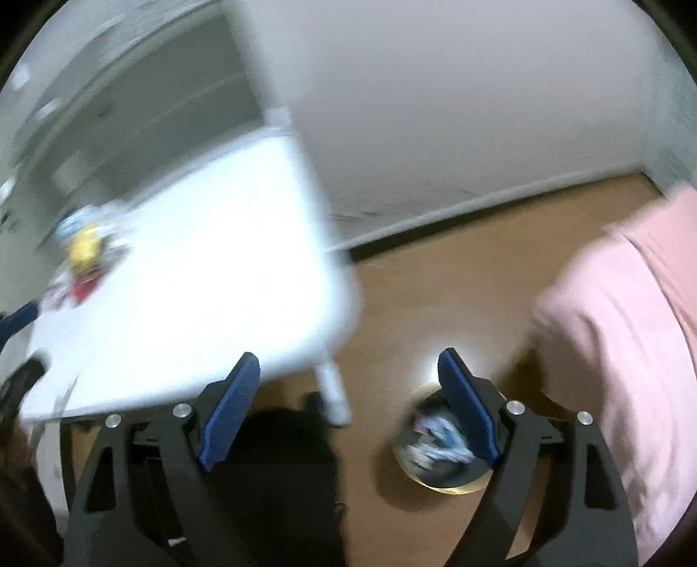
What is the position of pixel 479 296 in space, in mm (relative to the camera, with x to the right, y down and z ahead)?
(457, 38, 861)

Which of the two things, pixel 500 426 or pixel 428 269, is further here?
pixel 428 269

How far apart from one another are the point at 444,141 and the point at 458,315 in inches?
22.56

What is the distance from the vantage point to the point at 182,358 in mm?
174

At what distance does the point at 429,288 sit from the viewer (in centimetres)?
92.1

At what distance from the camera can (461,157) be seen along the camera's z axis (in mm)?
785

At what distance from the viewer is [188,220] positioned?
0.29m

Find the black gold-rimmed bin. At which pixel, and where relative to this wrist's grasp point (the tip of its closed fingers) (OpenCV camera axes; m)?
[440,454], offset (0.234, 0.395, 0.432)

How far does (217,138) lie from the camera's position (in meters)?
0.47

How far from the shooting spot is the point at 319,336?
0.17 metres

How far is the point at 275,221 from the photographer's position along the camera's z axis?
0.24 meters

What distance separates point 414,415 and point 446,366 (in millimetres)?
601

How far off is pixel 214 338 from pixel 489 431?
182 millimetres

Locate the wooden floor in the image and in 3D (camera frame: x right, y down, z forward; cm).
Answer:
[436,279], at (31.5, -2.2, 93.5)

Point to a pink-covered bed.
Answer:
(632,349)

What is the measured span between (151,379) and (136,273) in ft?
0.54

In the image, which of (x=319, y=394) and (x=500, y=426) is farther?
(x=319, y=394)

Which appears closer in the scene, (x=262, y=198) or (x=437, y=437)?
(x=262, y=198)

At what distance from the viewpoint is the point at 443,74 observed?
53.6 cm

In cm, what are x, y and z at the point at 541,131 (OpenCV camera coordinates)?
(76.8, -61.5, 73.0)
